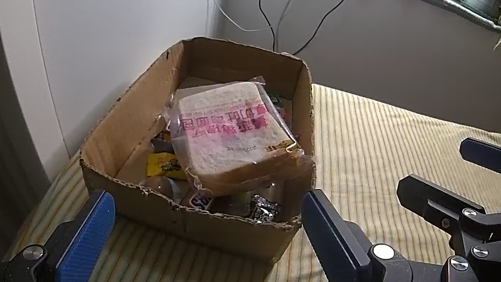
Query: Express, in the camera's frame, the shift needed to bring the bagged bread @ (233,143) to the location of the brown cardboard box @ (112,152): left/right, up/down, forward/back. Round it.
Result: 4 in left, then 0 in down, then 1 in forward.
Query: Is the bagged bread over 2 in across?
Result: Yes.
